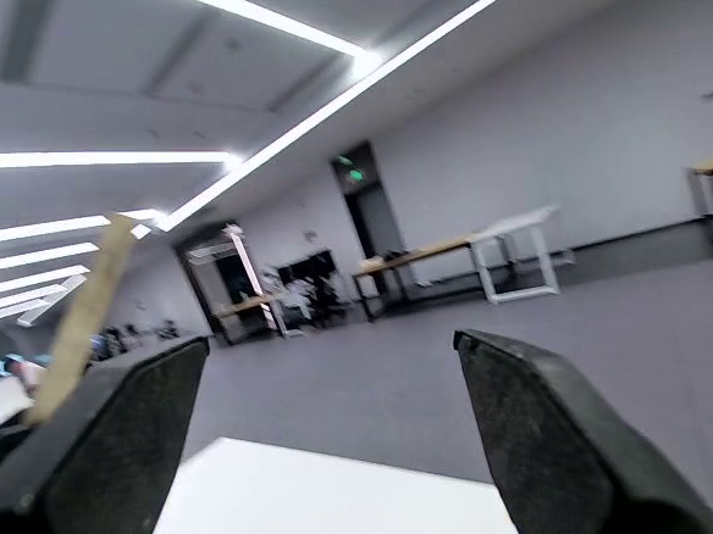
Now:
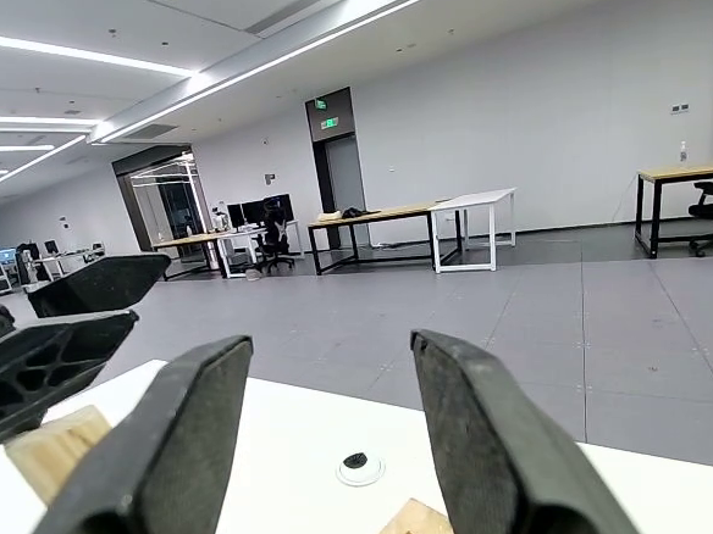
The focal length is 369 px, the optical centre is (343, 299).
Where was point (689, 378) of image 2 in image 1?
out of view
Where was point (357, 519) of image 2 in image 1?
out of view
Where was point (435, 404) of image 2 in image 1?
on the gripper
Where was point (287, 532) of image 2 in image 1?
out of view
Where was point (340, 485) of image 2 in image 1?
out of view
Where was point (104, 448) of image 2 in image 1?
on the gripper
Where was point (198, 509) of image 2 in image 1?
on the gripper
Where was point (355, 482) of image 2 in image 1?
out of view
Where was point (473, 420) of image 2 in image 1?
on the gripper
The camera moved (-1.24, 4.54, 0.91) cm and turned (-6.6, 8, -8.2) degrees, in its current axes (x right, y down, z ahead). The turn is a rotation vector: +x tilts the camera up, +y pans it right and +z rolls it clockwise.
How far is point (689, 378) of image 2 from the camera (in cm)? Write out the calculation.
Match in image 1: out of view, so can't triangulate
Estimated depth ≈ 130.4 cm
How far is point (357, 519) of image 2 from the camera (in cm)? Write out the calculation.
Match in image 1: out of view, so can't triangulate
Estimated depth ≈ 33.2 cm
